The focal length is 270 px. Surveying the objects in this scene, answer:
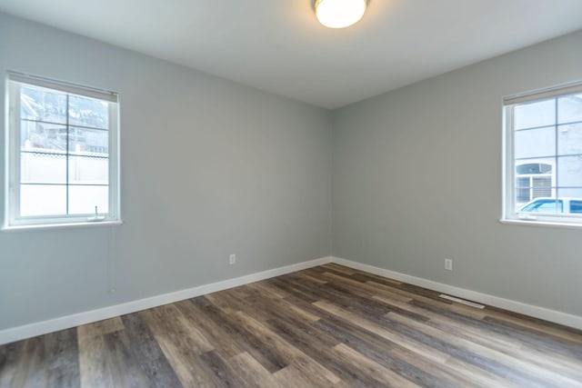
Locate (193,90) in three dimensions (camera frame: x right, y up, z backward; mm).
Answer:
(-1074, 1139, -2920)

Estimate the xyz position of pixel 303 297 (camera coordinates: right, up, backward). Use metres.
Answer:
(0.14, -1.14, -2.92)

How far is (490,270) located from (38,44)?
457 centimetres

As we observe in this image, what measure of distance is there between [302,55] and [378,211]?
2.23m

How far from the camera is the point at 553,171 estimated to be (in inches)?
95.4

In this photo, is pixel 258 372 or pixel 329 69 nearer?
pixel 258 372

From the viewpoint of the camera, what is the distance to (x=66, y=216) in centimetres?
234

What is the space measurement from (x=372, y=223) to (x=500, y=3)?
2609mm

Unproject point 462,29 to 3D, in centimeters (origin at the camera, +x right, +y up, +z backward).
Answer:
(142, 136, -220)

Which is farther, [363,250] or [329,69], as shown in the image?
[363,250]

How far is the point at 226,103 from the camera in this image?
3178mm

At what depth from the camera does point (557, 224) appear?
7.63 feet

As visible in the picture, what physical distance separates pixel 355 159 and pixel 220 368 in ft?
10.3

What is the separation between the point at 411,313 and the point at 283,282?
5.02ft

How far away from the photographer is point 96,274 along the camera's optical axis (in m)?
2.38

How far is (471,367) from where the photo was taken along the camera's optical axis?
176 centimetres

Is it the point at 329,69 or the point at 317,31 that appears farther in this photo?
the point at 329,69

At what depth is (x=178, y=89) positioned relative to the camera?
2.82 m

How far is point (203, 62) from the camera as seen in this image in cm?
277

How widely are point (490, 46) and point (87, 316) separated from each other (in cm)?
437

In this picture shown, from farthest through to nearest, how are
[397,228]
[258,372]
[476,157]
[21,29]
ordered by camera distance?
[397,228] > [476,157] > [21,29] > [258,372]

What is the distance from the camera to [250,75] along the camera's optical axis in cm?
308

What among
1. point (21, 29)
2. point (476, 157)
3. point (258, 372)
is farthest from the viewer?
point (476, 157)
